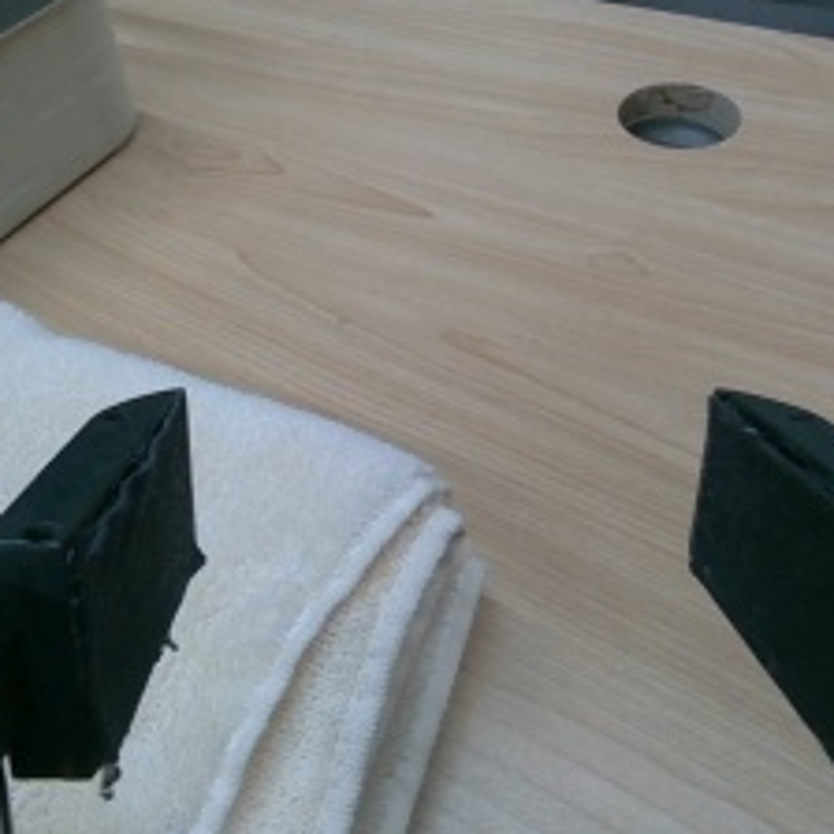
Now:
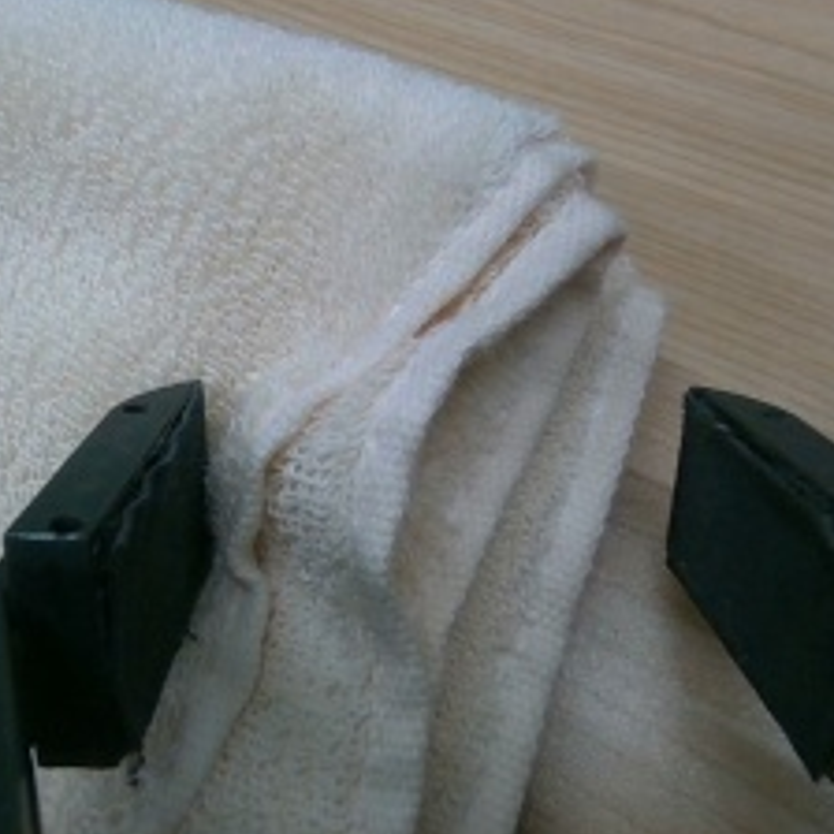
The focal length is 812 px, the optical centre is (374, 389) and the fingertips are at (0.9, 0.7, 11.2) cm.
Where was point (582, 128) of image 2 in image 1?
[451, 444]
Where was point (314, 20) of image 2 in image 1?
[288, 363]
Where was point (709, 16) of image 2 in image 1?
[530, 374]
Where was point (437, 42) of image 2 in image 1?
[365, 378]
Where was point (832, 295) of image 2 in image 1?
[589, 562]
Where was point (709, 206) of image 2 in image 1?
[522, 501]
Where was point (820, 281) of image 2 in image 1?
[582, 553]
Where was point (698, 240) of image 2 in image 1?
[514, 522]
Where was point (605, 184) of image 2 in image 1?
[461, 484]
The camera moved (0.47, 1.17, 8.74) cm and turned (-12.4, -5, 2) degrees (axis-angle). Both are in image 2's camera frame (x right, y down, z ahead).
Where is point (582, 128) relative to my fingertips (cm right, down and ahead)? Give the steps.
Same point in image 1: (451, 444)
Lens distortion: small
Without the rotation = (451, 444) rotated by (12.4, 5, -2) degrees = (523, 263)
Disparity in y = 263 - 128 = 135 px
Pixels from centre = 263 - 389 = -126 px
Depth = (focal length × move down - pixels from centre × move ahead) / disparity = (812 × 1.17 - (-126) × 8.74) / 135 = (950.04 - (-1101.24)) / 135 = 2051.28 / 135 = 15.2 cm
Right of the camera = (x - centre x) × depth / focal length = (582 - 374) × 15.2 / 812 = 3.9 cm
Down from the camera = (y - centre y) × depth / focal length = (128 - 389) × 15.2 / 812 = -4.9 cm
From the fingertips = (right, down, depth) - fingertips = (3.9, -4.9, 15.2) - (0.9, 0.7, 11.2) = (3.0, -5.6, 4.0) cm
Between the fingers? no
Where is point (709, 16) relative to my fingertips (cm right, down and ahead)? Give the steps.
Same point in image 1: (530, 374)
Lens distortion: small
Without the rotation = (530, 374) rotated by (12.4, 5, -2) degrees = (607, 185)
Disparity in y = 185 - 16 = 169 px
Pixels from centre = 185 - 389 = -204 px
Depth = (focal length × move down - pixels from centre × move ahead) / disparity = (812 × 1.17 - (-204) × 8.74) / 169 = (950.04 - (-1782.96)) / 169 = 2733 / 169 = 16.2 cm
Right of the camera = (x - centre x) × depth / focal length = (709 - 374) × 16.2 / 812 = 6.7 cm
Down from the camera = (y - centre y) × depth / focal length = (16 - 389) × 16.2 / 812 = -7.4 cm
From the fingertips = (right, down, depth) - fingertips = (6.7, -7.4, 16.2) - (0.9, 0.7, 11.2) = (5.8, -8.1, 5.0) cm
Between the fingers? no
